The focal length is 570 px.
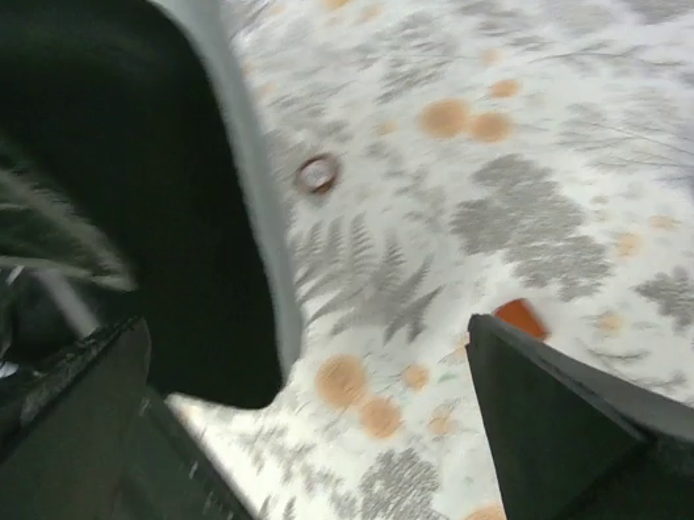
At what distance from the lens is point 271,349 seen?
0.654ft

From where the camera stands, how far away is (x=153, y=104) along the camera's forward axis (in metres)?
0.12

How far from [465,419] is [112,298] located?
0.945 feet

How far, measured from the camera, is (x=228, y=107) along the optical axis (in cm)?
13.5

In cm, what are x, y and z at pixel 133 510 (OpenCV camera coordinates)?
(-17.1, 20.1, 44.5)

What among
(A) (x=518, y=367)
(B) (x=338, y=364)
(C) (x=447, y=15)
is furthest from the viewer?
(C) (x=447, y=15)

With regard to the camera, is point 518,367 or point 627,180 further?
point 627,180

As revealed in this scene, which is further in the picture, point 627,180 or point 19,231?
point 627,180

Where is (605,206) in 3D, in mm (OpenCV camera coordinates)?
(185, -38, 419)

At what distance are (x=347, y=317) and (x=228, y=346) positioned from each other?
26.3 centimetres

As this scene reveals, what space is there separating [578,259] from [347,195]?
0.19m

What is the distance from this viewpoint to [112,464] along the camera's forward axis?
118 millimetres

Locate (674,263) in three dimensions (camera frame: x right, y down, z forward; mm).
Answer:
(218, 2, 391)

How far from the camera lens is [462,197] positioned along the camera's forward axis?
0.46 metres

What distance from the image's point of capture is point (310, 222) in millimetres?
495

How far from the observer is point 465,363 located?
411mm

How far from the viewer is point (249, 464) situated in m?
0.43

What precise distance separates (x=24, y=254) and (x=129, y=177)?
0.179ft

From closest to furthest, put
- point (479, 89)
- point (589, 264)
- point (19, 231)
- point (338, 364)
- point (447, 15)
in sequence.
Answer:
point (19, 231) → point (589, 264) → point (338, 364) → point (479, 89) → point (447, 15)

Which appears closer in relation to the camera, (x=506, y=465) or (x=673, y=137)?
(x=506, y=465)

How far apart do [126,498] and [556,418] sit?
1.461ft

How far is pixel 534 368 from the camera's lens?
10.7 cm

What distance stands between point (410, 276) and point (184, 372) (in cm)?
26.7
